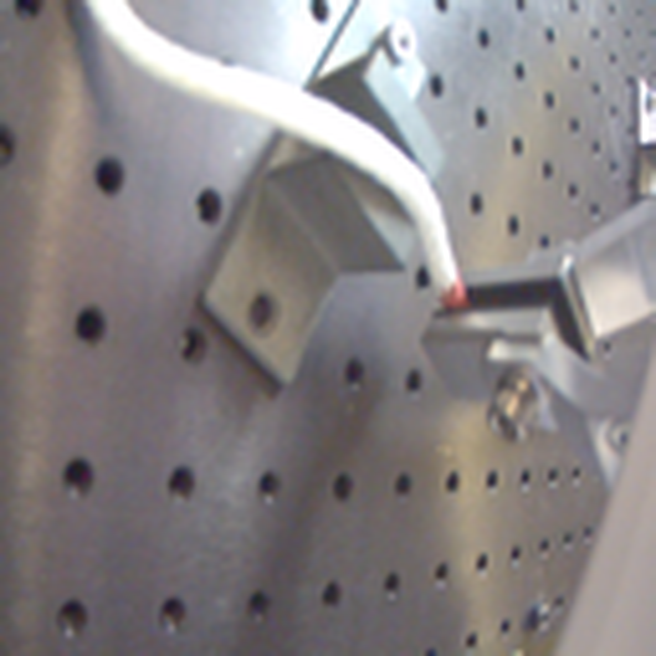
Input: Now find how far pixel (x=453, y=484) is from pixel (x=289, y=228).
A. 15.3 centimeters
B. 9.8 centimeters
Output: B.
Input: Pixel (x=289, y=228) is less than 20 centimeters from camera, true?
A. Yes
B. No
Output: A.
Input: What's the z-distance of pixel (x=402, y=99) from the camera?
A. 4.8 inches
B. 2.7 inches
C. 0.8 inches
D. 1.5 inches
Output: A.
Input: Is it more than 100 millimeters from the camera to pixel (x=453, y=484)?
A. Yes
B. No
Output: A.
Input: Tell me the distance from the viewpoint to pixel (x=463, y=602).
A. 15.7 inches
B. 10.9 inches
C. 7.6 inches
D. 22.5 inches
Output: C.
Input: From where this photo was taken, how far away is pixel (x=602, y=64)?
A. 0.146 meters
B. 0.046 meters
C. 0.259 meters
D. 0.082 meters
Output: C.
